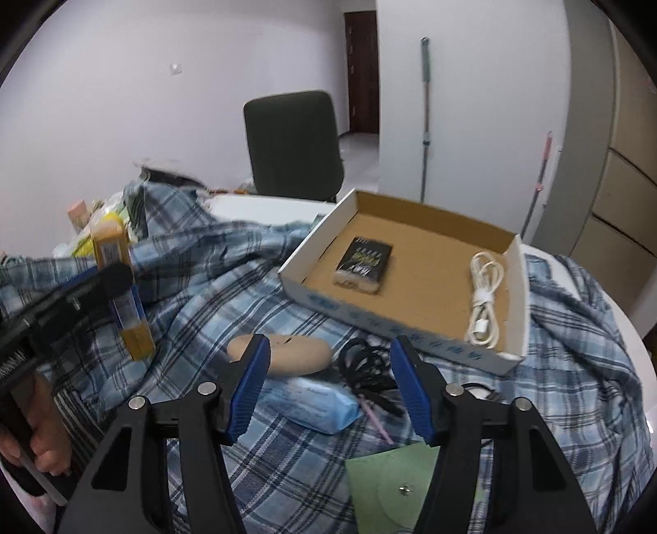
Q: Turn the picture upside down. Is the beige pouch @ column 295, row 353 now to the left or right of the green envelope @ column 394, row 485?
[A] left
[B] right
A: [B] right
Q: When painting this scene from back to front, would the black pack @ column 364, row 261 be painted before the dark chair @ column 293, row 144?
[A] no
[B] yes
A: [A] no
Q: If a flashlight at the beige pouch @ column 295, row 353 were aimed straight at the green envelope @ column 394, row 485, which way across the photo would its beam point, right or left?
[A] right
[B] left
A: [A] right
